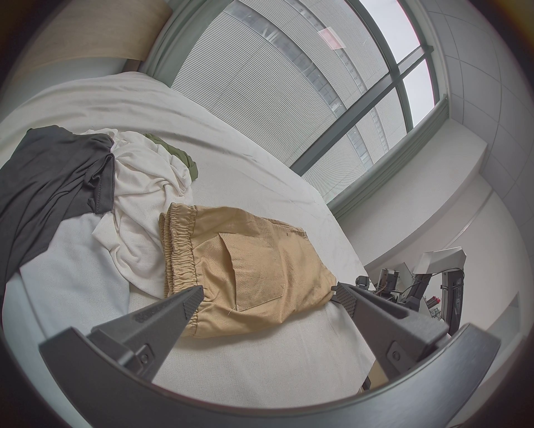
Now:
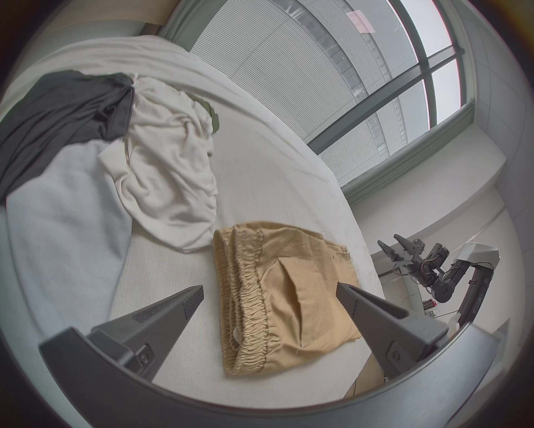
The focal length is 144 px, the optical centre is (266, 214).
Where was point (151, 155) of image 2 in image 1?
[136, 225]
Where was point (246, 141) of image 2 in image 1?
[225, 183]
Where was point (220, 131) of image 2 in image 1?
[199, 178]
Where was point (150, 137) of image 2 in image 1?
[133, 208]
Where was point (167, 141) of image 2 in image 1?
[148, 209]
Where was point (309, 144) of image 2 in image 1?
[292, 166]
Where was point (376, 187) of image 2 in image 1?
[362, 199]
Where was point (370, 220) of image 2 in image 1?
[361, 231]
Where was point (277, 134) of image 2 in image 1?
[258, 166]
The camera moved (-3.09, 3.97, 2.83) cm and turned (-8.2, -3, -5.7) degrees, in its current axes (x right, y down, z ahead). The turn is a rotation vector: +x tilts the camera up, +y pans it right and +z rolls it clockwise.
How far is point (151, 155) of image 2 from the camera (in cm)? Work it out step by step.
Match in image 1: (136, 225)
Lens distortion: too large to triangulate
Depth ≈ 12.3 cm
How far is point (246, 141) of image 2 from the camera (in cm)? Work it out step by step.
Match in image 1: (225, 183)
Lens distortion: too large to triangulate
Depth ≈ 35.8 cm
